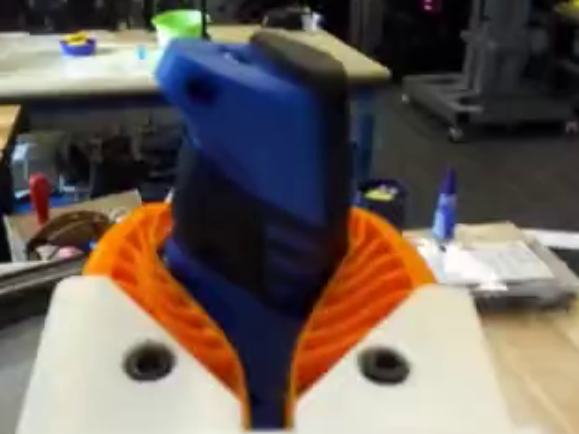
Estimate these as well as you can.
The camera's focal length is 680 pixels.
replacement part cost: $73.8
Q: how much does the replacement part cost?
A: the replacement part costs $73.8.
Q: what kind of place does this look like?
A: a workshop or lab
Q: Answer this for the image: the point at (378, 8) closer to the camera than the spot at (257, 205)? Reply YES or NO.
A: NO
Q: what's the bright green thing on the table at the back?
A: a green bowl or bucket
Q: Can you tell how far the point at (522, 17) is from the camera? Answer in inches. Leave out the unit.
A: 148.7
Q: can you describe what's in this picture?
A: a gripper with orange ribbed fingers and white plates holds a blurry blue and black object, with tables and assorted items in the background.
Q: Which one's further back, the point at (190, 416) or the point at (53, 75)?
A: point at (53, 75)
